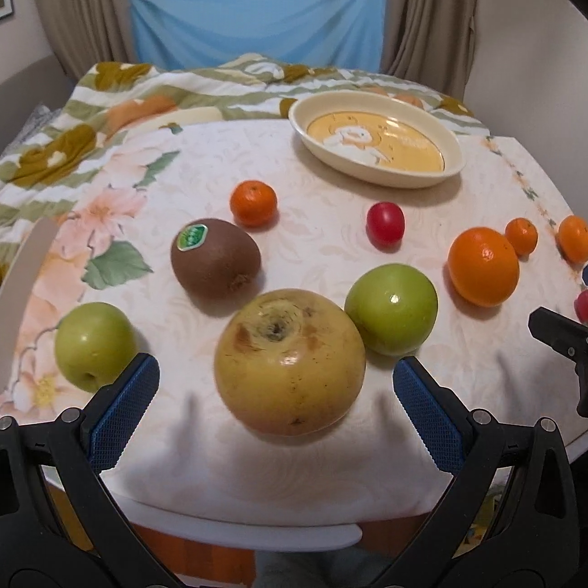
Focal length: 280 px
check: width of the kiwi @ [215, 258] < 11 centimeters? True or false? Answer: true
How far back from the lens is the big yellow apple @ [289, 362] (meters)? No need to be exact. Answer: Estimated at 0.10 meters.
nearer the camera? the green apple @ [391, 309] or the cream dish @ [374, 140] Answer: The green apple is closer to the camera.
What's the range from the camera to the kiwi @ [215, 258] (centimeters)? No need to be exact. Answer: It's 15 centimeters away.
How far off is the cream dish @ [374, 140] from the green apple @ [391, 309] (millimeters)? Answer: My estimate is 237 millimeters.
